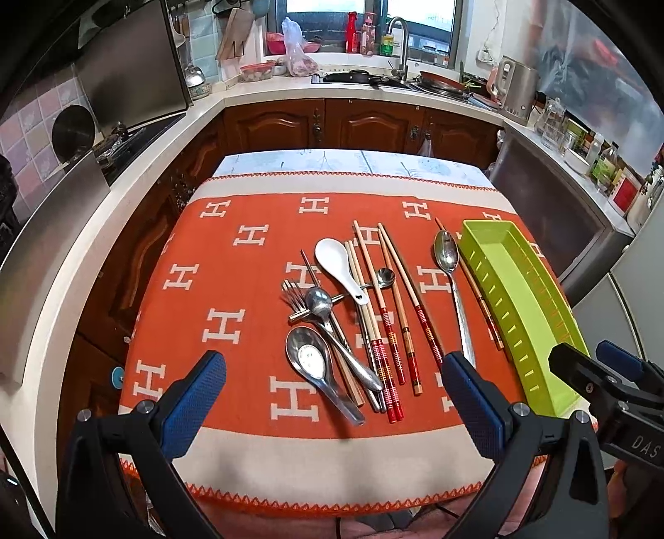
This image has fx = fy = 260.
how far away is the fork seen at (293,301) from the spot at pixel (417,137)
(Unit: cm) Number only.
85.5
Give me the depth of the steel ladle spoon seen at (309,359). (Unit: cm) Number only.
25.0
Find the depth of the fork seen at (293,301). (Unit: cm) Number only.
29.5
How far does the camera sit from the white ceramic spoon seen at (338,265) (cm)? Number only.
31.7
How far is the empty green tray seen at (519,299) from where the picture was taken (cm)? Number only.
30.4
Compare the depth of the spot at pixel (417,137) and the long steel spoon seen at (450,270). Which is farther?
spot at pixel (417,137)
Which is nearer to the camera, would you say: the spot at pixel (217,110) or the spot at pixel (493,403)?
spot at pixel (493,403)
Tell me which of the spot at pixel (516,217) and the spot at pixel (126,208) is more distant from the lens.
spot at pixel (516,217)
